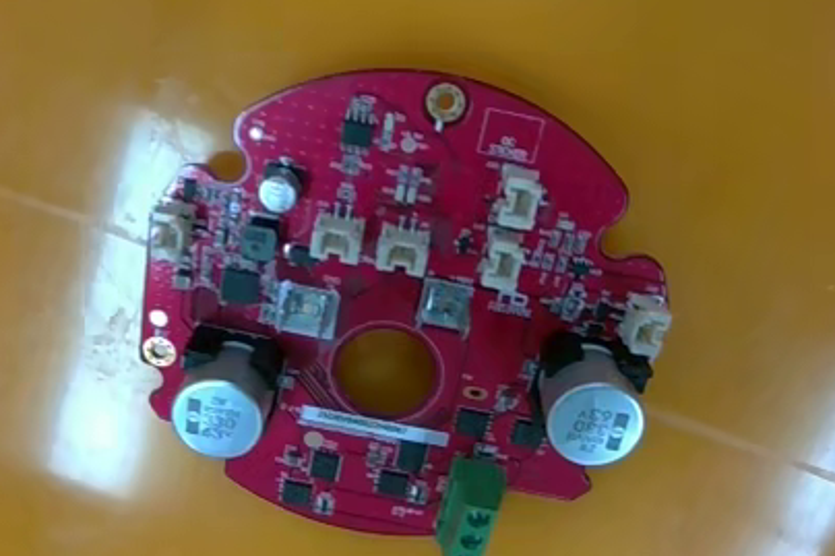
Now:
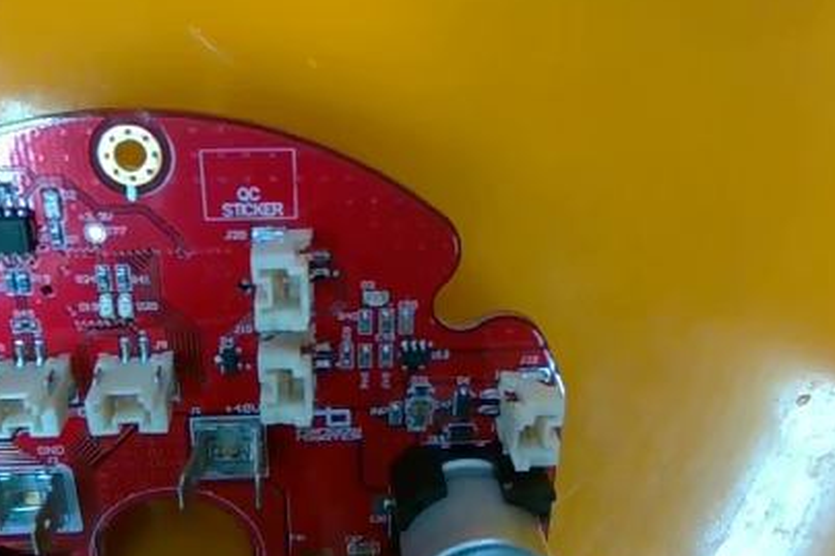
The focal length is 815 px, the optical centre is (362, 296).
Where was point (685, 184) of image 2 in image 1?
[743, 128]
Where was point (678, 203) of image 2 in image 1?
[738, 141]
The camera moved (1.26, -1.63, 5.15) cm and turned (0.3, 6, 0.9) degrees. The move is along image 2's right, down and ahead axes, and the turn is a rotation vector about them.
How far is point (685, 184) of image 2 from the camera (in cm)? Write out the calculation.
Same point in image 1: (743, 128)
Lens distortion: small
Without the rotation = (743, 128) rotated by (-0.3, -6, -0.9) degrees = (641, 134)
Parallax in y = 134 - 184 = -50 px
Pixels from centre = 134 - 296 = -162 px
Depth = (focal length × move down - pixels from centre × move ahead) / parallax = (815 × (-1.63) - (-162) × 5.15) / (-50) = (-1328.45 - (-834.3)) / (-50) = -494.15 / (-50) = 9.9 cm
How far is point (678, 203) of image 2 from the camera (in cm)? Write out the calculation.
Same point in image 1: (738, 141)
Lens distortion: small
Without the rotation = (738, 141) rotated by (-0.3, -6, -0.9) degrees = (636, 147)
Parallax in y = 147 - 203 = -56 px
Pixels from centre = 147 - 296 = -149 px
Depth = (focal length × move down - pixels from centre × move ahead) / parallax = (815 × (-1.63) - (-149) × 5.15) / (-56) = (-1328.45 - (-767.35)) / (-56) = -561.1 / (-56) = 10.0 cm
